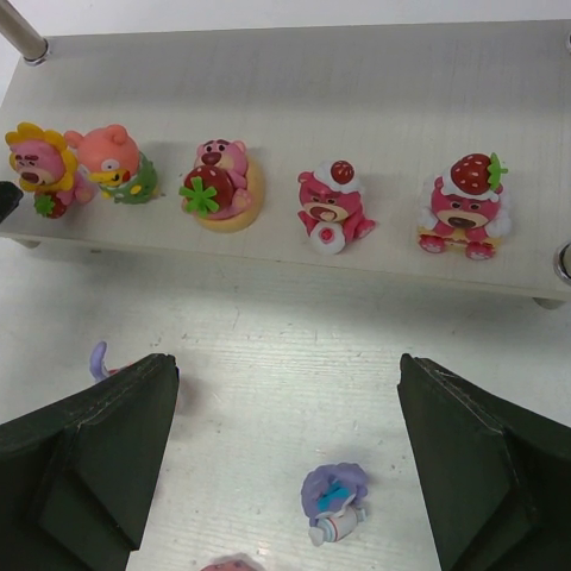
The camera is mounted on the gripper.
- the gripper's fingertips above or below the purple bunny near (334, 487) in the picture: above
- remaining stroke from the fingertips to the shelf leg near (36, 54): 352mm
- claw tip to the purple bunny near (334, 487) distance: 169mm
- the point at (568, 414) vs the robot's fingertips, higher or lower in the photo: lower
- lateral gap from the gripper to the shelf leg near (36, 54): 228mm left
